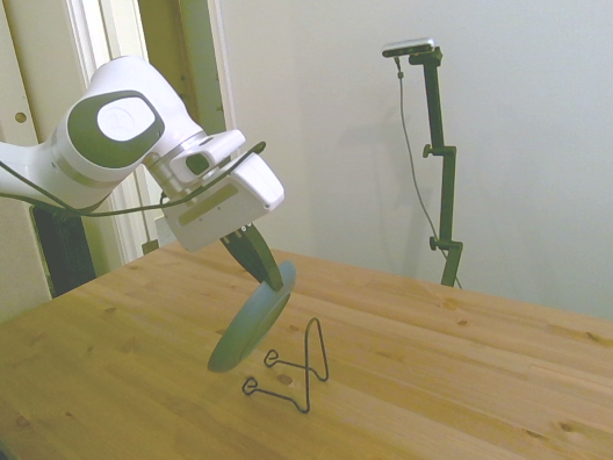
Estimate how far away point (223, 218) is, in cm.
57.0
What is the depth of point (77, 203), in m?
0.537
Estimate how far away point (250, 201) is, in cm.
52.8
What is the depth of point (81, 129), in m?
0.460
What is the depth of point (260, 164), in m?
0.530
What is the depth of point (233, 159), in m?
0.520
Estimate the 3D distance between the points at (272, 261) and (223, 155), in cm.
16.7
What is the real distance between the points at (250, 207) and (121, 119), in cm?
17.4
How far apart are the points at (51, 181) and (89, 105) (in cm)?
10.8
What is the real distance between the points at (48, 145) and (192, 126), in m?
0.165
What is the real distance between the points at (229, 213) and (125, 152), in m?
0.149
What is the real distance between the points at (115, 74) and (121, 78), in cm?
0.8
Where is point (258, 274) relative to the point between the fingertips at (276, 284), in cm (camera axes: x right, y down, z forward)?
-2.5, -1.4, -0.6
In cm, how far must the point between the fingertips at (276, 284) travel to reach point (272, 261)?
3.3
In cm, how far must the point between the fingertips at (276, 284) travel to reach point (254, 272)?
3.4
